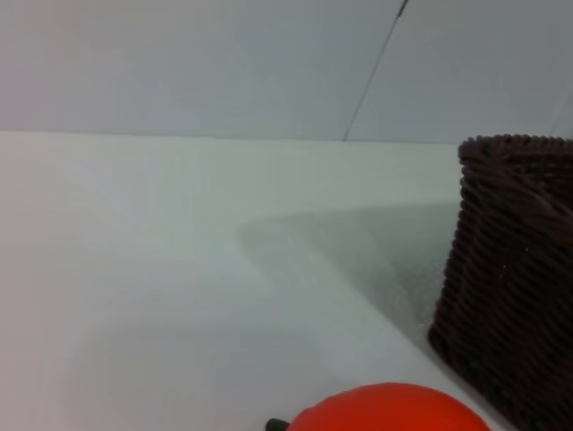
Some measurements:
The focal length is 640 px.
1. Work out how far the surface at <134, 401> is from the camera's viewpoint.
The surface at <134, 401> sits about 293 millimeters away.
2. How much farther into the scene does the surface at <14, 119> lie than the table located at <104, 270>?
Around 58 millimeters, I think.
3. How far apart, point to point, are the surface at <23, 175> and the basket located at <534, 292>?
Around 304 millimeters, point to point.
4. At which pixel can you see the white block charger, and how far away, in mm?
I don't see the white block charger anywhere in the frame.
5. Point to a pale wall, then give the depth in mm.
<210, 40>, 450 millimeters
